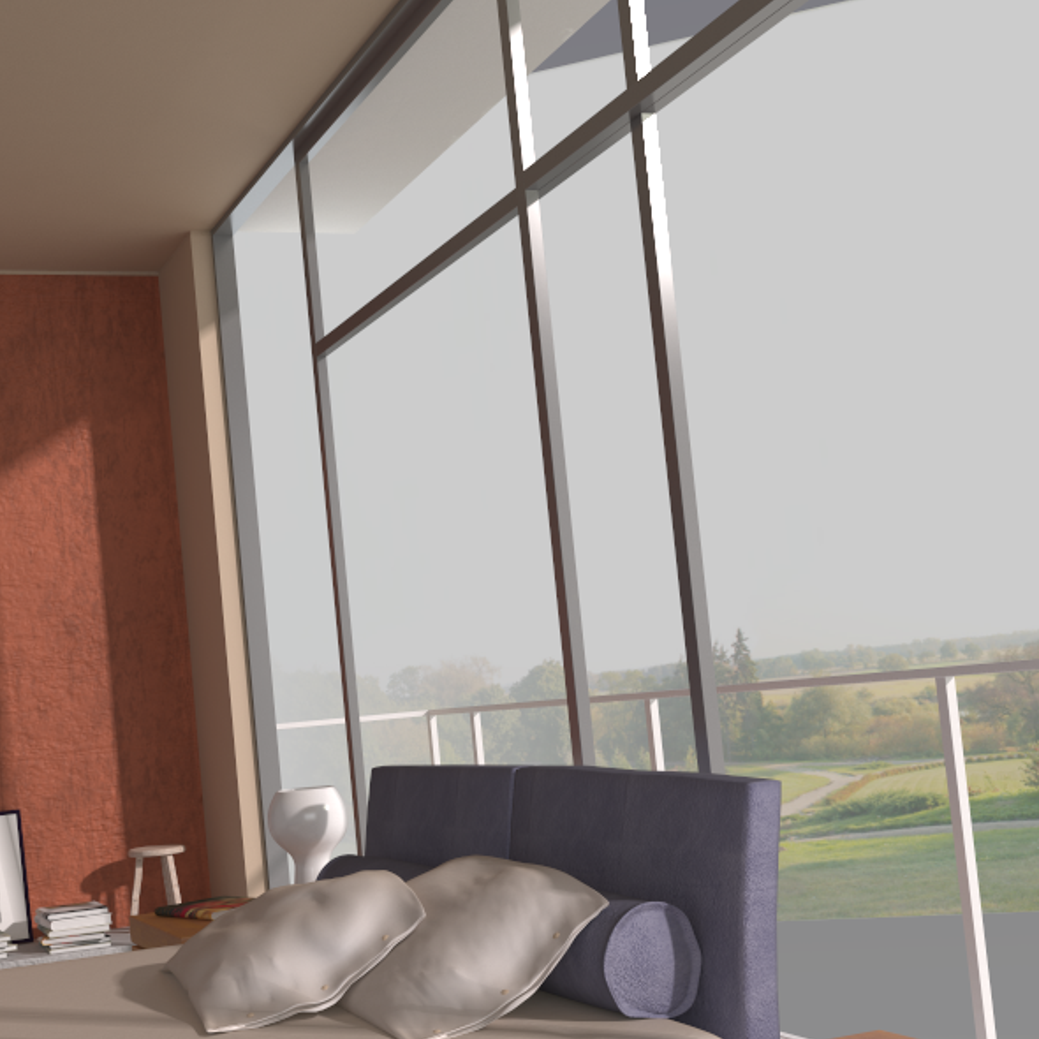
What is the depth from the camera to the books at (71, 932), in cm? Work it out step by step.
Edges: (48, 937), (110, 925)
Physical size across the line of sight ~ 25.6 cm
Size in pixels = sqrt((110 - 48)**2 + (937 - 925)**2) = 63 px
Focal length ~ 1560 px
Depth = focal length * physical size / size in pixels = 1560 * 25.6 / 63 = 633.9 cm
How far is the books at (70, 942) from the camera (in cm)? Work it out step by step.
Edges: (40, 945), (110, 940)
Physical size across the line of sight ~ 28.3 cm
Size in pixels = sqrt((110 - 40)**2 + (945 - 940)**2) = 70 px
Depth = focal length * physical size / size in pixels = 1560 * 28.3 / 70 = 630.7 cm
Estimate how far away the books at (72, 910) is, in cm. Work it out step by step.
Edges: (34, 912), (109, 911)
Physical size across the line of sight ~ 30.0 cm
Size in pixels = sqrt((109 - 34)**2 + (912 - 911)**2) = 75 px
Depth = focal length * physical size / size in pixels = 1560 * 30.0 / 75 = 624.0 cm
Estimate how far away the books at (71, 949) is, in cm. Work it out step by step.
Edges: (43, 948), (111, 943)
Physical size across the line of sight ~ 27.5 cm
Size in pixels = sqrt((111 - 43)**2 + (948 - 943)**2) = 68 px
Depth = focal length * physical size / size in pixels = 1560 * 27.5 / 68 = 630.9 cm
